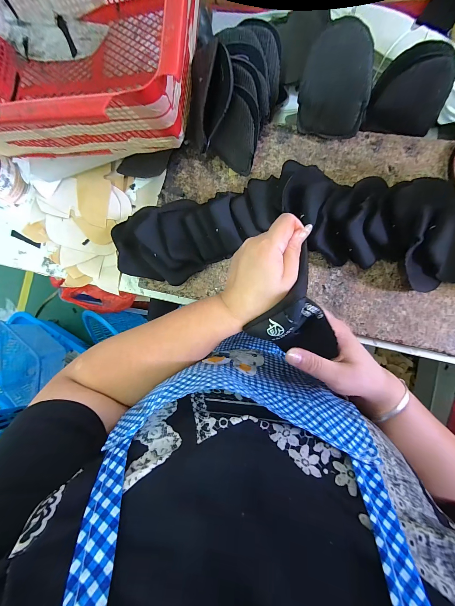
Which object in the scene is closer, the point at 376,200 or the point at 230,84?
the point at 230,84

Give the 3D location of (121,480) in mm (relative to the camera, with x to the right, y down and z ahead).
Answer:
(-67, 112, 152)

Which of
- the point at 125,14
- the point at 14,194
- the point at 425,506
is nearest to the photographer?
the point at 425,506

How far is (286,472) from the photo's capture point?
0.17 meters

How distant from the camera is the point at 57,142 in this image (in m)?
0.31

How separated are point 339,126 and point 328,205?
135 mm

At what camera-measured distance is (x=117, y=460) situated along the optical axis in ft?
0.53

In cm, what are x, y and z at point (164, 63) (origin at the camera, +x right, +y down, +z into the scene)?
(-5.1, -19.6, 19.7)

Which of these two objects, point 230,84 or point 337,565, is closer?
point 337,565

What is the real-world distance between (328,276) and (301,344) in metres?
0.15

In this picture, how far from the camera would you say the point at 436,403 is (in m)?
0.78

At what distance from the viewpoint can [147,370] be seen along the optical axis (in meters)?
0.25

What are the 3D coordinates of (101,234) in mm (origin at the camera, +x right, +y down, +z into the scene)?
(-217, -118, 414)

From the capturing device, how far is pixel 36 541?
4.86 inches

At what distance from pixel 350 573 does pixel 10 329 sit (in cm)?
131.9

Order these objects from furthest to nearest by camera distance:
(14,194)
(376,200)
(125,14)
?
(14,194), (125,14), (376,200)

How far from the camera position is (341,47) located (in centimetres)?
28.2

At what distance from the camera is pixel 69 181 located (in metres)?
0.42

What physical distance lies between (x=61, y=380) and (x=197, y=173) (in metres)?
0.34

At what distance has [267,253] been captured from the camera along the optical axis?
0.22 metres

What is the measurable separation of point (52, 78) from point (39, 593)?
58.4cm

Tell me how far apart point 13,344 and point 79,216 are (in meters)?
1.00

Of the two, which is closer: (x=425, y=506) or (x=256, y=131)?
(x=425, y=506)
